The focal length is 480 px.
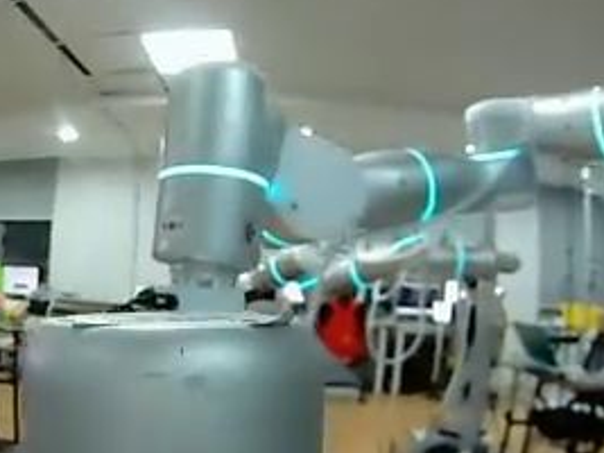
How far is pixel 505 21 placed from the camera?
8.515ft

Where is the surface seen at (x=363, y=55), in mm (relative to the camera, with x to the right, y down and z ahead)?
(472, -1195, 3224)

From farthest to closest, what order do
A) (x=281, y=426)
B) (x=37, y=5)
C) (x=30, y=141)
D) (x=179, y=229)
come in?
(x=30, y=141)
(x=37, y=5)
(x=179, y=229)
(x=281, y=426)

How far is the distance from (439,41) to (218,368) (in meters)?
3.303

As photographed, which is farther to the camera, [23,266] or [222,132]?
[23,266]

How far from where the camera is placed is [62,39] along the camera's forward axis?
2.738 metres

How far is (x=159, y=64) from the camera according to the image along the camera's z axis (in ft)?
10.643

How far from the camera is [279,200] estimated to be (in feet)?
1.425

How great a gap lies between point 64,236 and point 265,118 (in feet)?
16.086

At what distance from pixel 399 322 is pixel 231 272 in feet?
14.729

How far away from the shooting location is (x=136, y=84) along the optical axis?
11.869 ft

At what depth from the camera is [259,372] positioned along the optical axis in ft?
0.222

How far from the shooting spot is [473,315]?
2.108 m

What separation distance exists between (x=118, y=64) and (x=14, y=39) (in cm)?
81.9

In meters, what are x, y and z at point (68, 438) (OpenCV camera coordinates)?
(-0.033, 0.031, 0.059)

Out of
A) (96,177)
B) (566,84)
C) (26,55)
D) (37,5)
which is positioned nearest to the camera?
(37,5)

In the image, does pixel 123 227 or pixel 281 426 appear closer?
pixel 281 426

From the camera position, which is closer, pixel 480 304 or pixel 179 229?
pixel 179 229

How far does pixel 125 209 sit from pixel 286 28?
2808mm

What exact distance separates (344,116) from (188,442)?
14.097 feet

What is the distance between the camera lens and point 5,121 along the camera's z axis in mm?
3818

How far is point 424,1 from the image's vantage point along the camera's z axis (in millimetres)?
2509

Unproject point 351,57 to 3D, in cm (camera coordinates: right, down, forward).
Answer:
(39.7, -119.5, 327.5)
